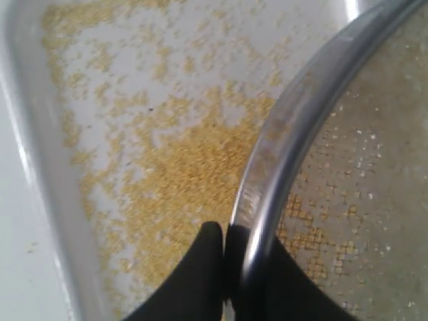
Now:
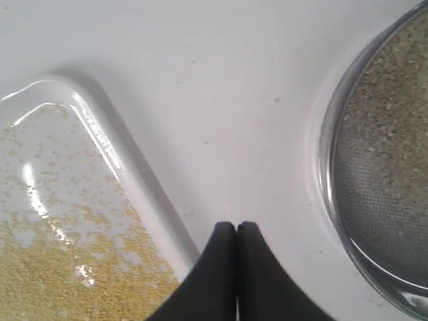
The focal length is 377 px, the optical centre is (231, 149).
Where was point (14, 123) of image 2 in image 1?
out of view
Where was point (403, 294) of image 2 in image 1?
out of view
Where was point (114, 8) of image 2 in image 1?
out of view
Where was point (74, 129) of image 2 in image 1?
[323, 9]
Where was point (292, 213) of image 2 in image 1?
out of view
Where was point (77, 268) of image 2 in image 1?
hidden
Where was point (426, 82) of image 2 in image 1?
out of view
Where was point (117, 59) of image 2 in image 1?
out of view
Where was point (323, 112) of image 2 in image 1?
out of view
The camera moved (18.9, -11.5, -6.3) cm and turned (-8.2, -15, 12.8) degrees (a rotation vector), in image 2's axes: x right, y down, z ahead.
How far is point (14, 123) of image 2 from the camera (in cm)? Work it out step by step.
Match in image 1: out of view, so can't triangulate
Estimated depth ≈ 25.1 cm
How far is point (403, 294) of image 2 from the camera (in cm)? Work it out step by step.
Match in image 1: out of view, so can't triangulate
Estimated depth ≈ 25.5 cm
